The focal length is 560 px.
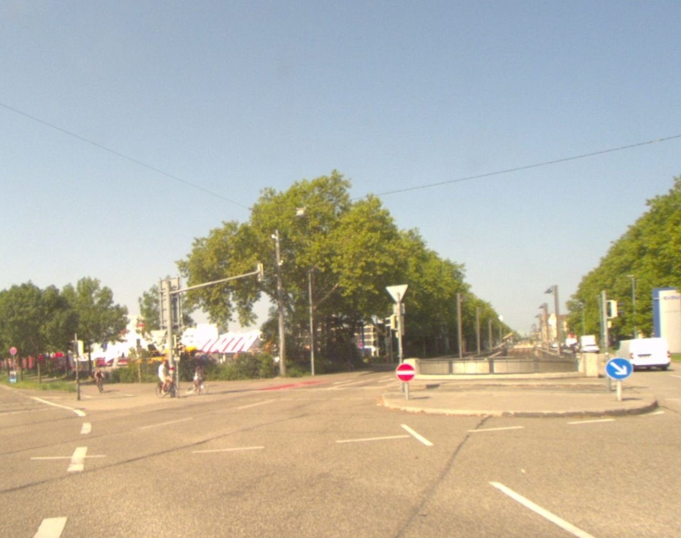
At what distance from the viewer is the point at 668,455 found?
407 inches

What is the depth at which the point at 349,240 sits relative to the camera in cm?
4569

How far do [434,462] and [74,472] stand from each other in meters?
5.82

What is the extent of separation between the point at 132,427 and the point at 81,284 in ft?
128

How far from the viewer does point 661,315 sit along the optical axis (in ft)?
193

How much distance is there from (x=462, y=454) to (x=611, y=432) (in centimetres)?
472

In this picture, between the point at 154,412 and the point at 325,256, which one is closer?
the point at 154,412

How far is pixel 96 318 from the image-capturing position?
148 feet

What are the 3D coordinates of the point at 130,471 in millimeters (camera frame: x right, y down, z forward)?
(-3358, 3188, 8048)

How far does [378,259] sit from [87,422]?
2981cm

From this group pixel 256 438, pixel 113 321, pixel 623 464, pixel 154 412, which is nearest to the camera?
pixel 623 464

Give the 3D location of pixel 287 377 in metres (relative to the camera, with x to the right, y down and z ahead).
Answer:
(-4.42, 8.37, 43.15)

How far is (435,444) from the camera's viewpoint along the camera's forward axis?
1106 cm

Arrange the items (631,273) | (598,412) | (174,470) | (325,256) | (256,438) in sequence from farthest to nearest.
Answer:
(631,273) > (325,256) > (598,412) > (256,438) > (174,470)

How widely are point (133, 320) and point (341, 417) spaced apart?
38741 mm

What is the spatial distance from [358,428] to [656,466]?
19.7 feet

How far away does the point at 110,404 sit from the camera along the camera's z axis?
2323cm

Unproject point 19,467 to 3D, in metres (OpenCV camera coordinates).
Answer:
(-5.67, 3.43, 8.44)

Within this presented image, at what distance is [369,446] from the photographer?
10.7m

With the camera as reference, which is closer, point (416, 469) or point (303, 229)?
point (416, 469)

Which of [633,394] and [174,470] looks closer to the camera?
[174,470]

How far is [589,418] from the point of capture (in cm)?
1460

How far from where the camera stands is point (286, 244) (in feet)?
157
